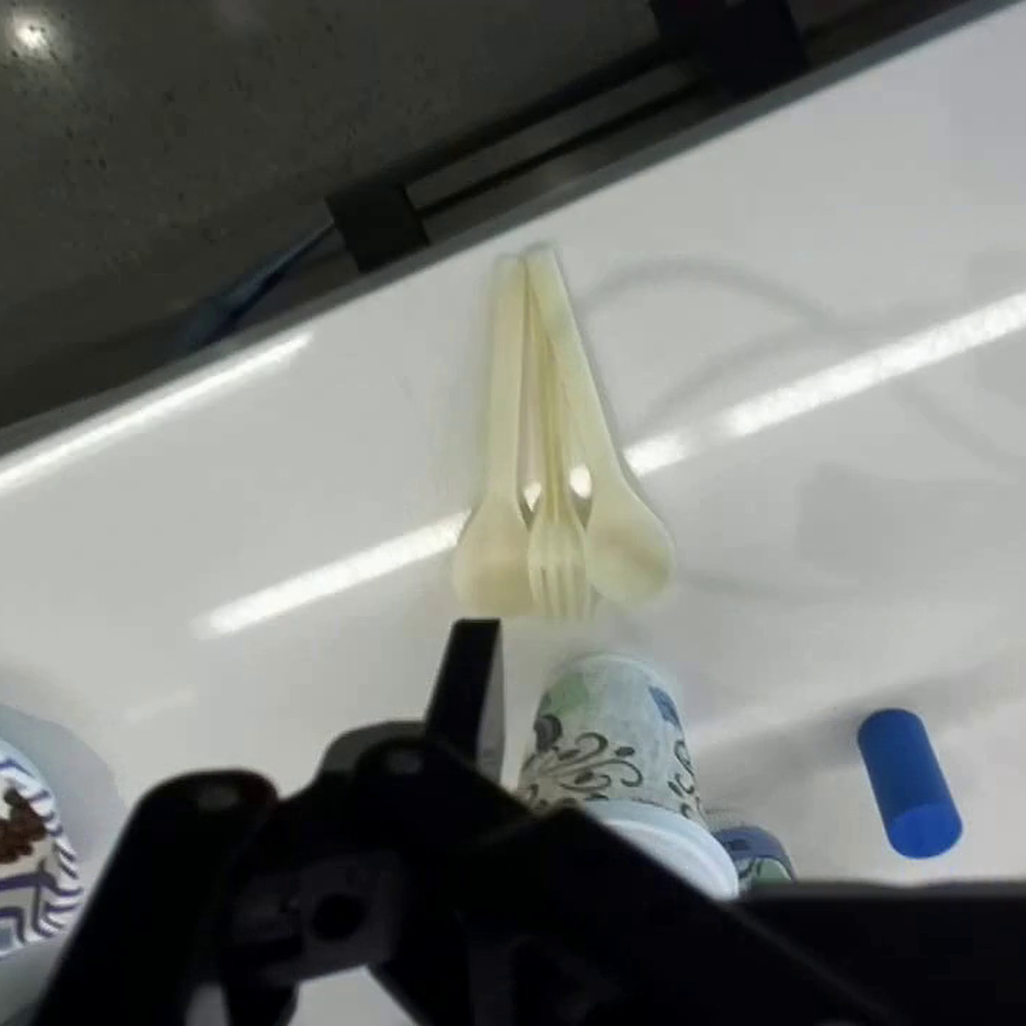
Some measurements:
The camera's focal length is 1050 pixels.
The real-world length of the blue cylinder seen at (918, 810) comes to approximately 6.5 cm.
From the image, the width of the blue cylinder seen at (918, 810) is estimated at 2.8 cm.
